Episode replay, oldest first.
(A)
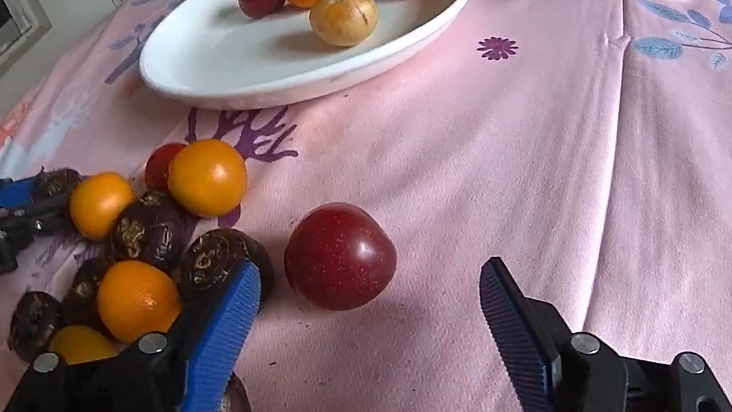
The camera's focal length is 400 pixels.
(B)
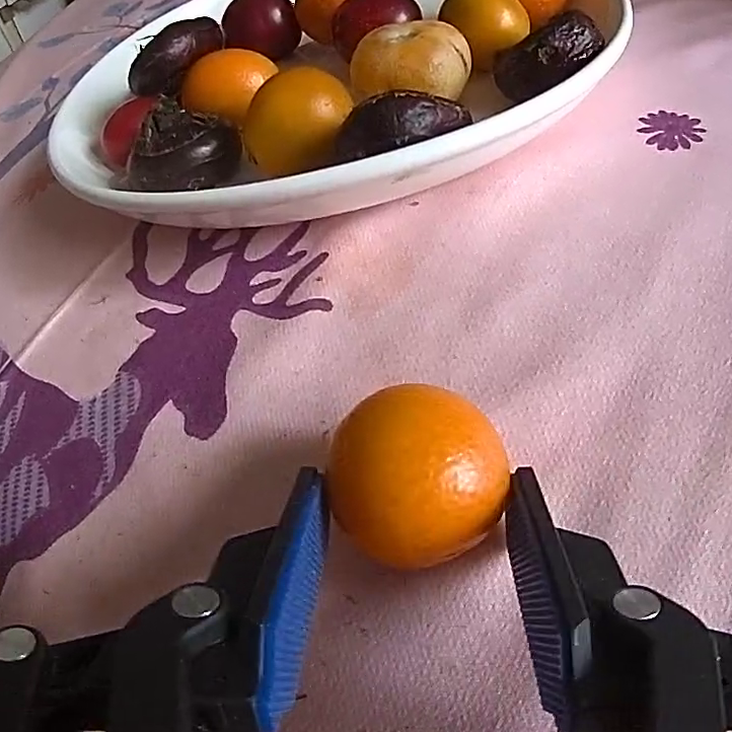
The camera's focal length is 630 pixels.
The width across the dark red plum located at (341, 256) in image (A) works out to 3.7 centimeters.
